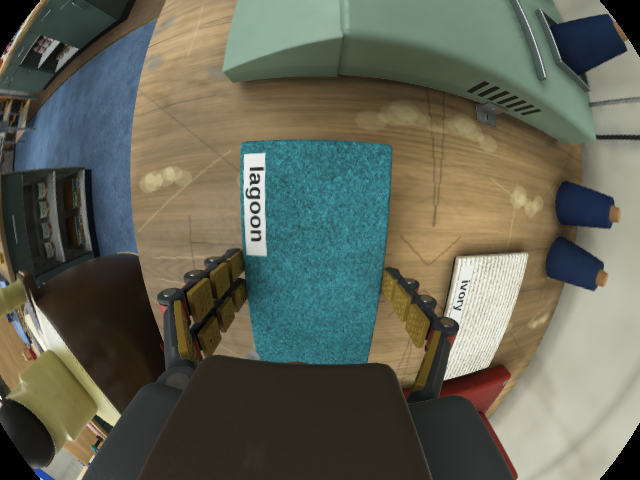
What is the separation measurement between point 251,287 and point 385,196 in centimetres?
12.5

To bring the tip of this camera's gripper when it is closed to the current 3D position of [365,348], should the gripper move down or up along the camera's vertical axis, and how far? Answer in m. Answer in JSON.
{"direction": "down", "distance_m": 0.069}

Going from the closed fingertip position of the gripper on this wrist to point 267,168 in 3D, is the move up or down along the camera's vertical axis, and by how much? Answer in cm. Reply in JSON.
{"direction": "up", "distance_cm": 8.2}

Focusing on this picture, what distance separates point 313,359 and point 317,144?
0.185 meters

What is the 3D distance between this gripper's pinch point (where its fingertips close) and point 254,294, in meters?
0.050

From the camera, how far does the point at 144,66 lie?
6.34 inches

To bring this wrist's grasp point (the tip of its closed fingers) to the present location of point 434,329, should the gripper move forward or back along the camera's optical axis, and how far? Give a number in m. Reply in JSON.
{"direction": "back", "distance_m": 0.072}

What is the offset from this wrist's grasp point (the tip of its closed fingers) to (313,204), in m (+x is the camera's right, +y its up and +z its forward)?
(0.001, 0.057, -0.012)

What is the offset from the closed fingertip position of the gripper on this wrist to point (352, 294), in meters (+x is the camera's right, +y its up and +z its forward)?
(0.031, -0.012, 0.006)

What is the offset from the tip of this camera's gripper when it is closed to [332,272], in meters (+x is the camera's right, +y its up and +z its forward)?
(0.015, 0.007, 0.001)

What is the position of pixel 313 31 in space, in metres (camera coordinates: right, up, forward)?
(-0.005, 0.150, 0.109)

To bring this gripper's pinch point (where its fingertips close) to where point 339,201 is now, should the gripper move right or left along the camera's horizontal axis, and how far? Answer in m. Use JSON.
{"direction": "right", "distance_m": 0.019}

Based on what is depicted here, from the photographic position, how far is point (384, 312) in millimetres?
237

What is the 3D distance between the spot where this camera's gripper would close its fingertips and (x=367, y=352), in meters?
0.092

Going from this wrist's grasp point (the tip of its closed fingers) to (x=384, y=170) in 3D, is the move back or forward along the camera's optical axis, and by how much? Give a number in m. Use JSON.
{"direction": "back", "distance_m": 0.019}

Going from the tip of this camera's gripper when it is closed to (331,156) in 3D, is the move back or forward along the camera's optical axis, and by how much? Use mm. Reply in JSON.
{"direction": "back", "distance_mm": 21}

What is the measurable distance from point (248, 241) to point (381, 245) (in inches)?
3.92

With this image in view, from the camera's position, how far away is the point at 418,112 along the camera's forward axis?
184mm

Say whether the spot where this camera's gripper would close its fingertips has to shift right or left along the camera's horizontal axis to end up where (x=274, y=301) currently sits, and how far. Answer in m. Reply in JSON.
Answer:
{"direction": "left", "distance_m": 0.032}

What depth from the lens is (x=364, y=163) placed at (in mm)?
146
